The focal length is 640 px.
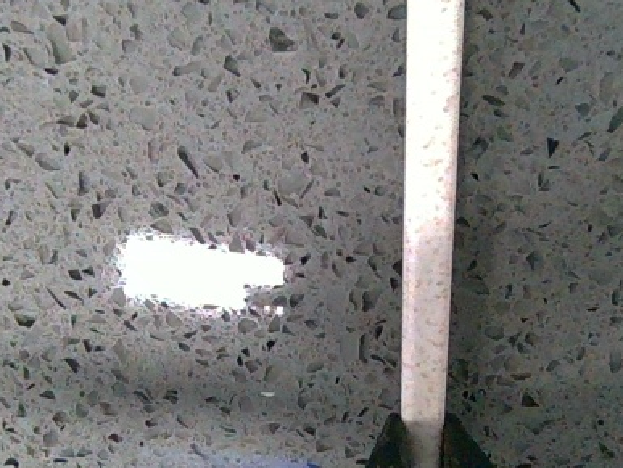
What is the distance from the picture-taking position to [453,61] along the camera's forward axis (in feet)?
0.266

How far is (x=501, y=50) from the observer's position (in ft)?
0.279

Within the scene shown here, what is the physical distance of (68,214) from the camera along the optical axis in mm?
97

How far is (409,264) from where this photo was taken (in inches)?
3.48

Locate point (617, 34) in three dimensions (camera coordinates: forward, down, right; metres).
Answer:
(0.083, -0.026, 0.040)

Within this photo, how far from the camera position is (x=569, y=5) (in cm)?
8.3

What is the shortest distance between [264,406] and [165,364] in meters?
0.017

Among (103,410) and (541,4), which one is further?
(103,410)

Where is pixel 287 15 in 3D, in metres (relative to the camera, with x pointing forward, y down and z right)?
(0.088, -0.029, -0.003)

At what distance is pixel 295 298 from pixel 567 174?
4.3 centimetres

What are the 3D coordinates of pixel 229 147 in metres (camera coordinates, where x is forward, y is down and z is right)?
(0.092, -0.012, -0.011)

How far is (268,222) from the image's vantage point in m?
0.094

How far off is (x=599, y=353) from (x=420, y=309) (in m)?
0.029

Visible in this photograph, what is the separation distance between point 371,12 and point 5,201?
0.060 m

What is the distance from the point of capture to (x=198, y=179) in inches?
3.70

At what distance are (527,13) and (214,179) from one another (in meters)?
0.048

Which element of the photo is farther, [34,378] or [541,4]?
[34,378]

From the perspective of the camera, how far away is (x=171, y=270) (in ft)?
0.320

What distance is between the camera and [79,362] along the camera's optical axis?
0.103 meters

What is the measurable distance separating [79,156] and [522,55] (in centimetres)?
6.3
